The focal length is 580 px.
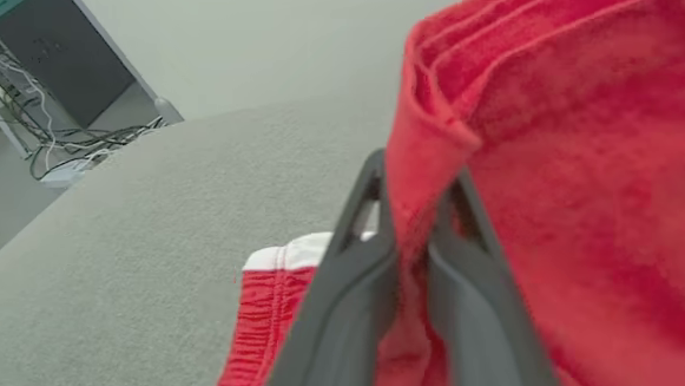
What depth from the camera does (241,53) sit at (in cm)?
97.3

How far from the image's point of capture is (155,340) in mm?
334

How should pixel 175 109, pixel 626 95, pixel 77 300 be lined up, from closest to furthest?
pixel 626 95 → pixel 77 300 → pixel 175 109

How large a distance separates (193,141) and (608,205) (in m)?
0.500

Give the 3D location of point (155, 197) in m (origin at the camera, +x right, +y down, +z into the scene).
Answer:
(-0.152, 0.002, 0.501)

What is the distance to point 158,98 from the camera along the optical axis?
1.212 meters

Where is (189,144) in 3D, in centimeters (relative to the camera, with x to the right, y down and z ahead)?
(-14.6, -4.8, 57.8)

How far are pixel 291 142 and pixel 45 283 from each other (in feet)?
0.690

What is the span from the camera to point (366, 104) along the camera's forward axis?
1.485 ft

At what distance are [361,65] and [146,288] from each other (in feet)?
1.781

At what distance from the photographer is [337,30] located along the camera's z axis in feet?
2.687

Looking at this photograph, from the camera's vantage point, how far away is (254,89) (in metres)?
1.025

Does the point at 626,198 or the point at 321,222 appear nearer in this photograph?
the point at 626,198

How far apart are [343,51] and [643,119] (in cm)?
75.2

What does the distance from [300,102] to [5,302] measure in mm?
276

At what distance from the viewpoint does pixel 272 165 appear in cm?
43.7

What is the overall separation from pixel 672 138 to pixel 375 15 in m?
0.681

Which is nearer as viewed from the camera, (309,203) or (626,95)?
(626,95)

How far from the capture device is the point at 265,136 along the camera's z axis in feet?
1.633

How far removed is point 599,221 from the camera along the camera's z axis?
127 mm

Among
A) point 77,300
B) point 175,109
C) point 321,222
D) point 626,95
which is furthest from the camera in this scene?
point 175,109

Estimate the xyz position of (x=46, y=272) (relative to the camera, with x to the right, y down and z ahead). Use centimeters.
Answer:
(-22.8, 5.9, 48.7)
